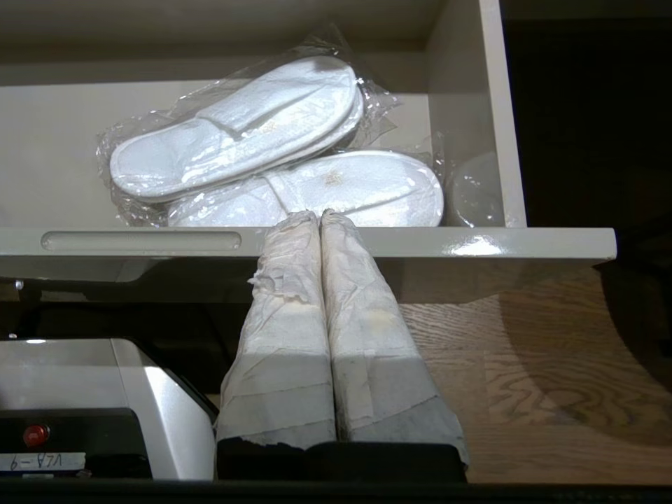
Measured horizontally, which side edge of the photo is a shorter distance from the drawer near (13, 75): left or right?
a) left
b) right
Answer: a) left
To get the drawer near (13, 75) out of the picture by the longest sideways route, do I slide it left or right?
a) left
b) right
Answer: b) right
